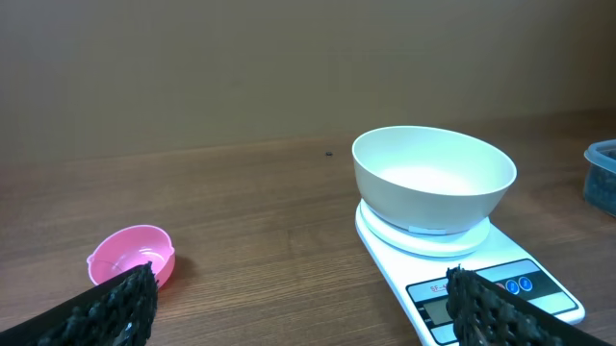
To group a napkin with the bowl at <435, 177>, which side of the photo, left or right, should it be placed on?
right
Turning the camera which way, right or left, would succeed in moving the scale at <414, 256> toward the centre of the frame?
right
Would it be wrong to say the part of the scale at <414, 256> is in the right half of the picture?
no
